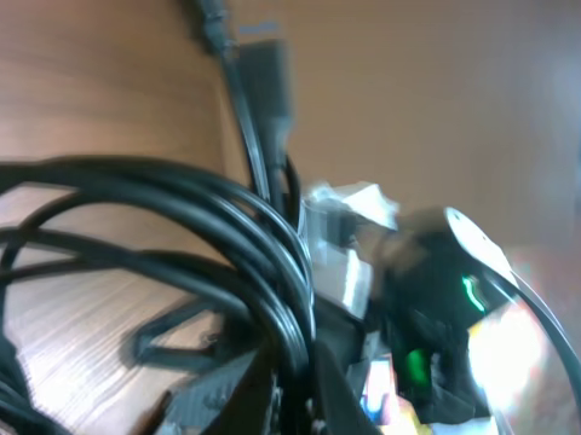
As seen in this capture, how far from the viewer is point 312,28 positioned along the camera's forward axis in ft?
2.786

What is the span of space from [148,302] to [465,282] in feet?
1.591

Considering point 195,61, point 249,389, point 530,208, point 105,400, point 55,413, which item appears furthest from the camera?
point 530,208

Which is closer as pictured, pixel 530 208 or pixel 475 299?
pixel 475 299

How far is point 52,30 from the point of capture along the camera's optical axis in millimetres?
406

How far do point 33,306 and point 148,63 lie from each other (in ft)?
1.245

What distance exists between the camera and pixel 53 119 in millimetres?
408

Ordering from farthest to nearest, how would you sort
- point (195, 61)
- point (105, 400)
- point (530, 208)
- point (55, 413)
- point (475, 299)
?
point (530, 208), point (195, 61), point (105, 400), point (55, 413), point (475, 299)

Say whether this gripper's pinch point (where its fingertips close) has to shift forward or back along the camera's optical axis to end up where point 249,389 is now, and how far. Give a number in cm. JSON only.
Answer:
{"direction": "back", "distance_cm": 2.9}

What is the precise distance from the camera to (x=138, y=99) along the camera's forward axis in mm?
563

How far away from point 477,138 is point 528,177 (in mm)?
141

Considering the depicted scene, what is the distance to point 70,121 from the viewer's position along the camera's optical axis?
43.3 centimetres

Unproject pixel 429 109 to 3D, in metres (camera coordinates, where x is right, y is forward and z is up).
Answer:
(0.301, 0.845, 0.235)

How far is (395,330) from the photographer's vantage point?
25.2 centimetres

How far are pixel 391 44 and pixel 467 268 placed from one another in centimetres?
73.2

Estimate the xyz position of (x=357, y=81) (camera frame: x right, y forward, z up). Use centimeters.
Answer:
(14.7, 85.6, 29.8)

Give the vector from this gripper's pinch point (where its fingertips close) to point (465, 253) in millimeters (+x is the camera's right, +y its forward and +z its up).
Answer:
(101, 131, 13)

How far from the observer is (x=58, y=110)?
415 millimetres

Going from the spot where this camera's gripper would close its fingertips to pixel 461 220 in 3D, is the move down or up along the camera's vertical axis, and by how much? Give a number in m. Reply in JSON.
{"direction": "up", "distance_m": 0.032}

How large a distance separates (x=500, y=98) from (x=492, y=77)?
4.7 centimetres

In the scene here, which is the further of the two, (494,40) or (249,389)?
(494,40)

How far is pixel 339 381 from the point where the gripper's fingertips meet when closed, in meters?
0.026

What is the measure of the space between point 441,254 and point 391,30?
736mm

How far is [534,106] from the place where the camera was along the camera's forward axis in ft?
2.663

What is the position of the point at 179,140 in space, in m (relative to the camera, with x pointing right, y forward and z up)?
(-0.193, 0.691, 0.134)

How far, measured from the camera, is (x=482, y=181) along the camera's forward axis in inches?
33.75

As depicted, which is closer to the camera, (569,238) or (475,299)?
(475,299)
